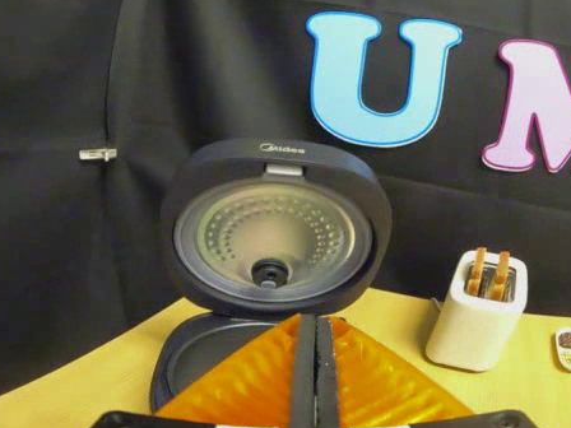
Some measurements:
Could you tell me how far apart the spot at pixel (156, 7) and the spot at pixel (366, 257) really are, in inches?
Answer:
Looks like 34.9 in.
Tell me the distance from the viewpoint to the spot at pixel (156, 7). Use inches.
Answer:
I'd say 34.5 in.
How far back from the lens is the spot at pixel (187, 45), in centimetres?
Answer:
Estimated at 88.7 cm.
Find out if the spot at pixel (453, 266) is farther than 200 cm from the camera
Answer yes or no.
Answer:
No
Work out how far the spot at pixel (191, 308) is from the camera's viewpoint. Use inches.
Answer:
30.2 in, roughly.
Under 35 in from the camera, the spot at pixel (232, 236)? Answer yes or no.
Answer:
Yes
